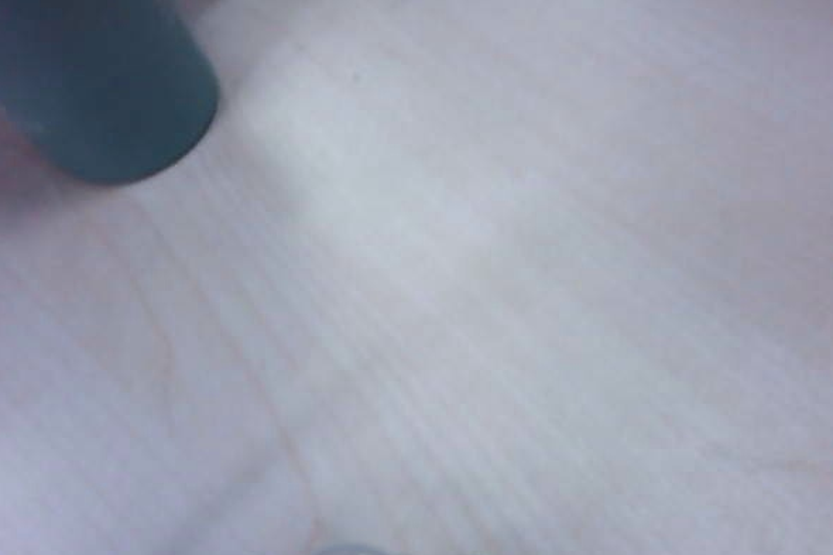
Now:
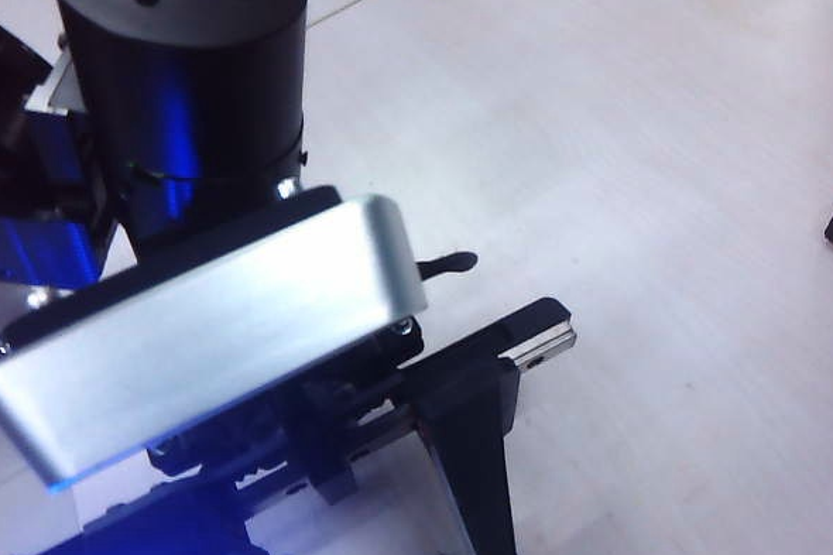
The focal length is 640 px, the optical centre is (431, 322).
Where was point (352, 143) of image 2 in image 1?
out of view
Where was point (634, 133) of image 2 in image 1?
out of view
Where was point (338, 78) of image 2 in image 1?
out of view
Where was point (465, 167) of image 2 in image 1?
out of view
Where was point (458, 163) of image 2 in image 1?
out of view
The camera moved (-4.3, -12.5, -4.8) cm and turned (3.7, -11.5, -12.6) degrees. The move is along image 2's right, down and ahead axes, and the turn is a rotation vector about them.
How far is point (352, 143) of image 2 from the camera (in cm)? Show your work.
Same point in image 1: out of view, so can't triangulate
Depth ~ 35.1 cm
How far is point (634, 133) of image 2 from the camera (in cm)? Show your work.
Same point in image 1: out of view, so can't triangulate
Depth ~ 31.2 cm
